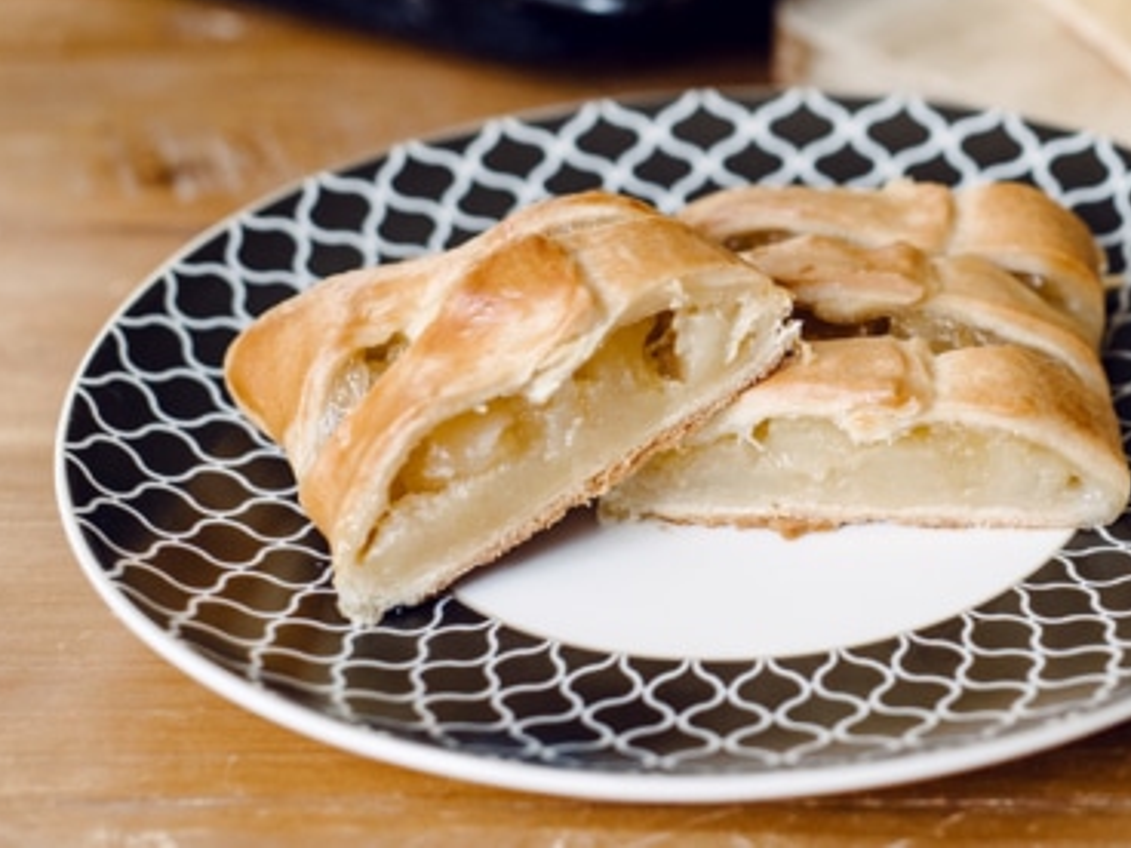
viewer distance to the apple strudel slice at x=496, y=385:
54 cm
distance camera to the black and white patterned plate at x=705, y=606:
55 cm
